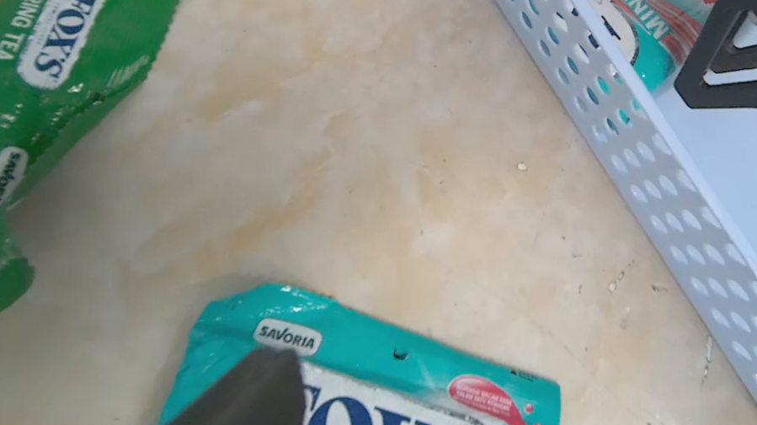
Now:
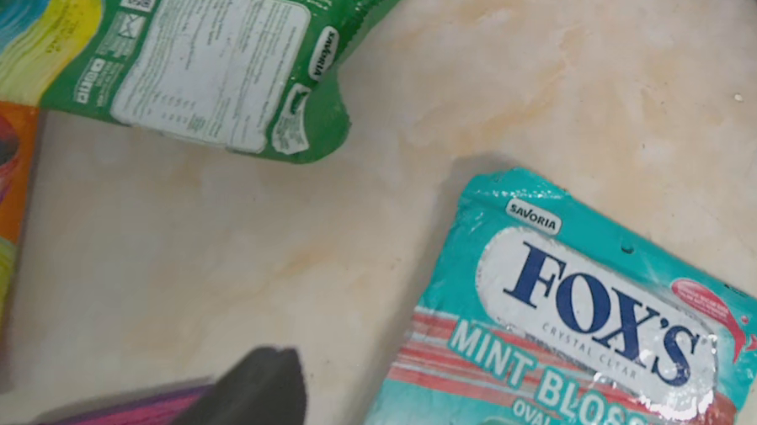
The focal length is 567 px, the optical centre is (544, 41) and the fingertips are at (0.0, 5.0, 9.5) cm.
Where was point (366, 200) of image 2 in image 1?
[72, 352]
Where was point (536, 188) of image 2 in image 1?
[293, 302]
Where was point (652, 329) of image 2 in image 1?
out of view
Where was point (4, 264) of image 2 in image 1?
out of view
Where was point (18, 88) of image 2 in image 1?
out of view
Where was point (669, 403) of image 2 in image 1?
out of view
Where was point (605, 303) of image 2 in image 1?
out of view
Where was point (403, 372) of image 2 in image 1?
out of view
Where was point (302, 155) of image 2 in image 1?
out of view
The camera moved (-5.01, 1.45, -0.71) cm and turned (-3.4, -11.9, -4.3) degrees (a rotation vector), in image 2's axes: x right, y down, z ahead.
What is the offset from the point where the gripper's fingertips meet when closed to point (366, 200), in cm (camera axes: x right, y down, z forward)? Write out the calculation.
In image 1: (72, 352)
Lens distortion: small
Corrected for the turn = (72, 352) rotated by (3.4, 11.9, 4.3) degrees = (236, 246)
Disparity in x = 236 − 366 = -130 px
Pixels from centre = 236 − 544 = -308 px
Depth = (focal length × move right − pixels from centre × move ahead) / disparity = (567 × (-5.01) − (-308) × (-0.71)) / (-130) = (-2840.67 − 218.68) / (-130) = -3059.35 / (-130) = 23.5 cm
Right of the camera ≈ -7.4 cm
Down from the camera ≈ 6.2 cm
From the fingertips = (right, down, depth) − fingertips = (-7.4, 6.2, 23.5) − (0.0, 5.0, 9.5) = (-7.4, 1.2, 14.0) cm
Would the fingertips close on that exact spot? no
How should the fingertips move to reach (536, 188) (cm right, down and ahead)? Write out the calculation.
In image 1: (293, 302)
Lens distortion: small
Corrected for the turn = (293, 302) rotated by (3.4, 11.9, 4.3) degrees = (412, 233)
Disparity in x = 412 − 536 = -124 px
Pixels from centre = 412 − 544 = -132 px
Depth = (focal length × move right − pixels from centre × move ahead) / disparity = (567 × (-5.01) − (-132) × (-0.71)) / (-124) = (-2840.67 − 93.72) / (-124) = -2934.39 / (-124) = 23.7 cm
Right of the camera ≈ -0.3 cm
Down from the camera ≈ 5.7 cm
From the fingertips = (right, down, depth) − fingertips = (-0.3, 5.7, 23.7) − (0.0, 5.0, 9.5) = (-0.3, 0.7, 14.2) cm
Would the fingertips close on that exact spot? no
